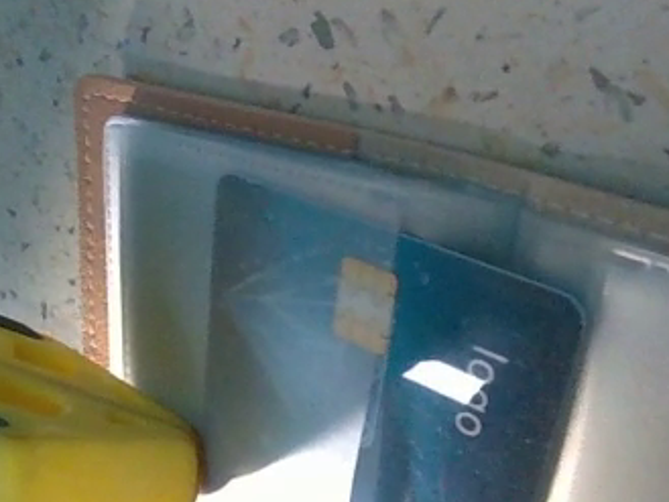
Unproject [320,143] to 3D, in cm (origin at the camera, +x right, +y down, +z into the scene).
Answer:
(-0.2, -1.5, 11.2)

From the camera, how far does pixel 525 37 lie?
0.09 metres

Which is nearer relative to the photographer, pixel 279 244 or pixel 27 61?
pixel 279 244

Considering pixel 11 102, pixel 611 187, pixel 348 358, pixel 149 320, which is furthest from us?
pixel 11 102

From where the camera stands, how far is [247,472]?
0.13 metres

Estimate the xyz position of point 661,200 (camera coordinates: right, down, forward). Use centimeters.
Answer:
(3.4, -0.5, 8.5)

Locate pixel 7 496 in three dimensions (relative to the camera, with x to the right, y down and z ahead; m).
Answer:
(-0.040, 0.030, 0.095)

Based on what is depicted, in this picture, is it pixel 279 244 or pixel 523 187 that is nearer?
pixel 523 187

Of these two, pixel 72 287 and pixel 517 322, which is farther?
pixel 72 287

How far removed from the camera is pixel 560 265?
0.296ft

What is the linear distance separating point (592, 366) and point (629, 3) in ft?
0.12

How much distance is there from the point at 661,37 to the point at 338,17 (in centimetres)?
4.1

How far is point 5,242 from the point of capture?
0.18 m

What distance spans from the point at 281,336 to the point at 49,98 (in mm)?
70

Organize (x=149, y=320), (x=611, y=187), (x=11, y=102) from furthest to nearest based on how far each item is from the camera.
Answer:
(x=11, y=102) > (x=149, y=320) > (x=611, y=187)

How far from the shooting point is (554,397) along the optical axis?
9.2cm

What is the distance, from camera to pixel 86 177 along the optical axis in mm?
151

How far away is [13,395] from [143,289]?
0.03 meters

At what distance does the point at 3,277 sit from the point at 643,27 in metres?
0.15

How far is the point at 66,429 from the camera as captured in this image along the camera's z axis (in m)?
0.10

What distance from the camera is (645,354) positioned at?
0.276ft

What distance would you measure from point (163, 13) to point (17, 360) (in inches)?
2.32

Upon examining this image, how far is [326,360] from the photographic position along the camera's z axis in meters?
0.11
